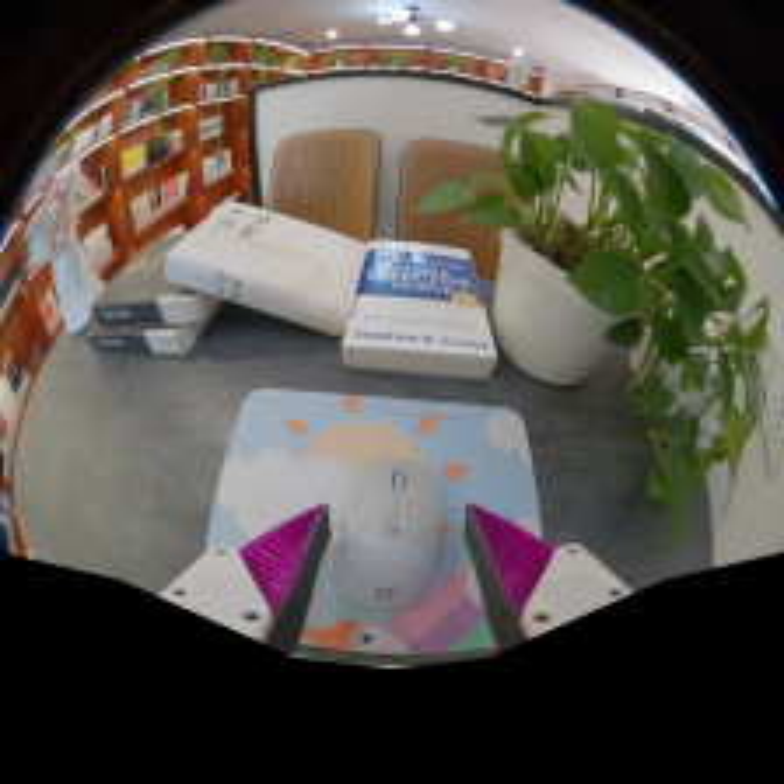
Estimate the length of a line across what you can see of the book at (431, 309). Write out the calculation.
True size ≈ 13.4 cm
Edges: (354, 302), (483, 314)
Apparent size = √((483 - 354)² + (314 - 302)²) = 130 px
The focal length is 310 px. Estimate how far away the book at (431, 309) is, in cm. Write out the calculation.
Depth = focal length × true size / apparent size = 310 × 13.4 / 130 = 32.0 cm
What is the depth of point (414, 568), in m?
0.156
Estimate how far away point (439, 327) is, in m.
0.287
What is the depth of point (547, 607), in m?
0.063
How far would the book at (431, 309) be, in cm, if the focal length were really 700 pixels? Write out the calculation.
Depth = focal length × true size / apparent size = 700 × 13.4 / 130 = 72.2 cm
